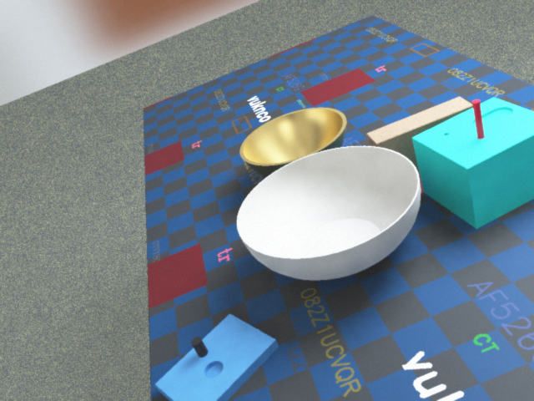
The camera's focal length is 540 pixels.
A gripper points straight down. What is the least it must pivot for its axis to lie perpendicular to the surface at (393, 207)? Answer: roughly 38 degrees
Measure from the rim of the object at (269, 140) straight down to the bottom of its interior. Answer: roughly 52 mm
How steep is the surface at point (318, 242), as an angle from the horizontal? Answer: roughly 0 degrees
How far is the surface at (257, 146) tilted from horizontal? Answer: roughly 65 degrees
